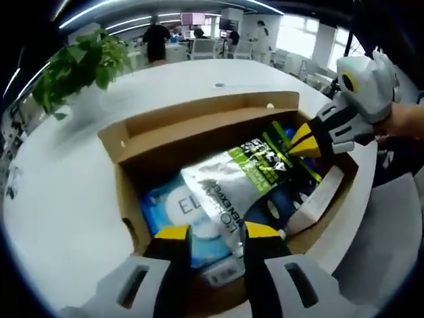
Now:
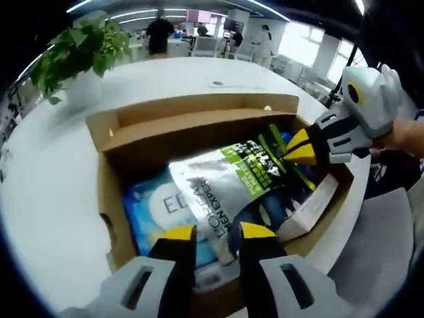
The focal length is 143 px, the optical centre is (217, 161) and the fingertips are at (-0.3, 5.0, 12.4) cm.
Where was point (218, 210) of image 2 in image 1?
[229, 208]
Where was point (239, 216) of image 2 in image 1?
[249, 212]
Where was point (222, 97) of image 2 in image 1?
[225, 99]
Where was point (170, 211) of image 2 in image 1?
[185, 211]
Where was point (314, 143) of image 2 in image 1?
[317, 135]
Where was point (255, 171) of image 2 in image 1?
[262, 168]
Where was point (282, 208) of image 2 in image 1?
[290, 201]
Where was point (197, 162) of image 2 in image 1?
[207, 165]
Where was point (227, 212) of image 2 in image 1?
[237, 208]
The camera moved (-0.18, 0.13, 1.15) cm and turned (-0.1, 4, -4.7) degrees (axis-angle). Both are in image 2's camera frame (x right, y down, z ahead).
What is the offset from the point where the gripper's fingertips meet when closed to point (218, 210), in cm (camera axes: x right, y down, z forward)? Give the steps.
Match in image 1: (229, 208)
Lens distortion: small
Corrected for the turn = (229, 208) rotated by (0.1, -4, 4.7) degrees = (215, 208)
Disparity in x = 215 - 218 = -3 px, too small to triangulate
Depth ≈ 13.5 cm
Right of the camera ≈ 0.1 cm
Down from the camera ≈ 4.9 cm
From the fingertips = (right, down, depth) - fingertips = (0.1, 4.9, 13.5) - (-0.3, 5.0, 12.4) = (0.4, -0.1, 1.1) cm
Would closing now pinch that exact spot? maybe
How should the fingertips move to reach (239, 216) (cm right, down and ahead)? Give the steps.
Match in image 1: (249, 212)
Lens distortion: small
Corrected for the turn = (249, 212) rotated by (0.1, -4, 4.7) degrees = (234, 213)
Disparity in x = 234 - 239 = -5 px, too small to triangulate
Depth ≈ 13.5 cm
Right of the camera ≈ 2.2 cm
Down from the camera ≈ 5.6 cm
From the fingertips = (right, down, depth) - fingertips = (2.2, 5.6, 13.5) - (-0.3, 5.0, 12.4) = (2.5, 0.6, 1.1) cm
Would closing now pinch that exact spot? maybe
